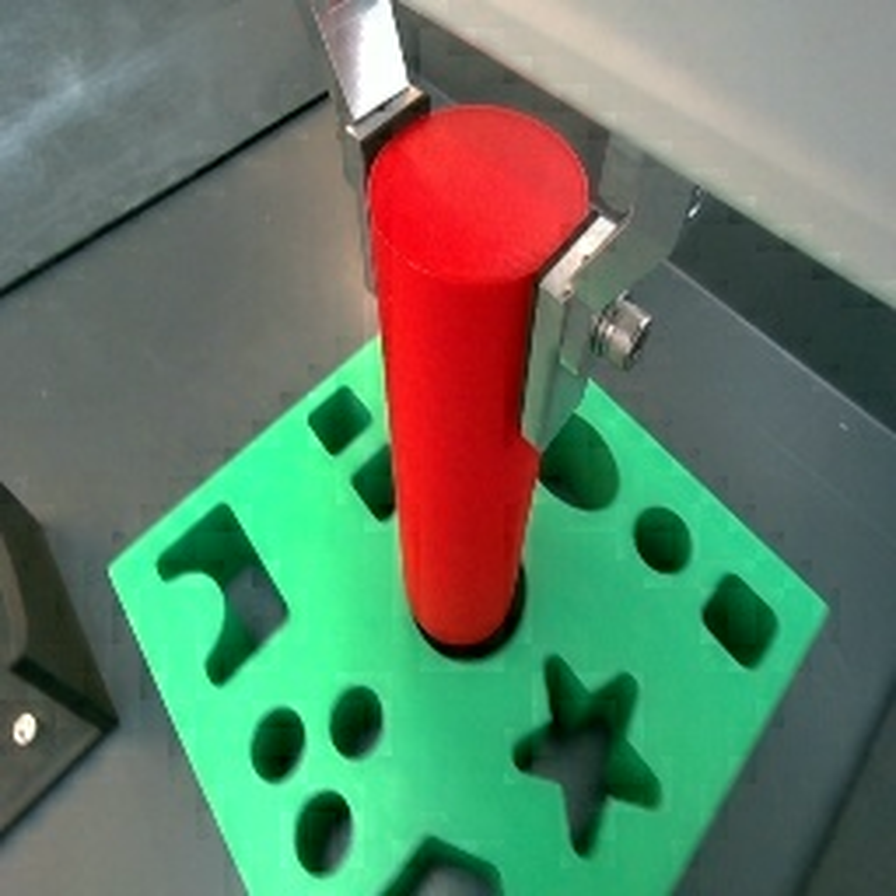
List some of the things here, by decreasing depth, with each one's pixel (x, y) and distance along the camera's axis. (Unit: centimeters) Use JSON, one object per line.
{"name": "green shape sorting board", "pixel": [656, 642], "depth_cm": 23.2}
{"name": "black plastic part", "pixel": [47, 666], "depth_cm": 22.8}

